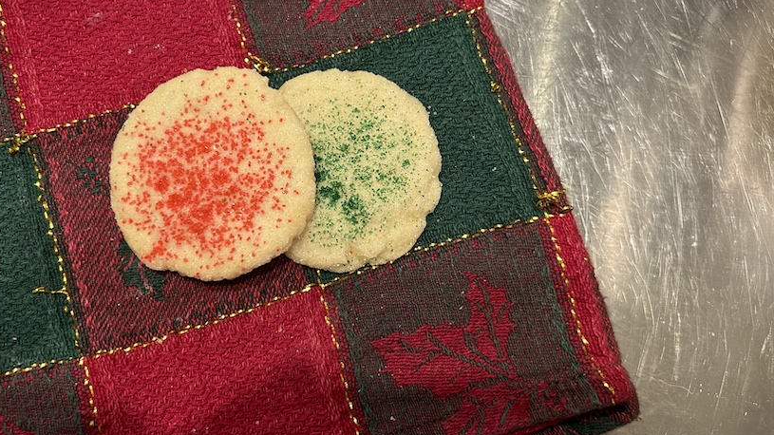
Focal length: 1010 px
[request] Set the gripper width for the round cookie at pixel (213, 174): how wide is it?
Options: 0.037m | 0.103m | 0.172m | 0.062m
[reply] 0.062m
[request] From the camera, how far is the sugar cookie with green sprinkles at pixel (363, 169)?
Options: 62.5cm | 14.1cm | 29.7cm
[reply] 29.7cm
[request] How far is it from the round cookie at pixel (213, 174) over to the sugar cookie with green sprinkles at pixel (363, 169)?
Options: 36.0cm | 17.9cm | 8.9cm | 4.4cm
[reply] 4.4cm
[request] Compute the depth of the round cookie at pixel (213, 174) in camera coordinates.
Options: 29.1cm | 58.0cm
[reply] 29.1cm
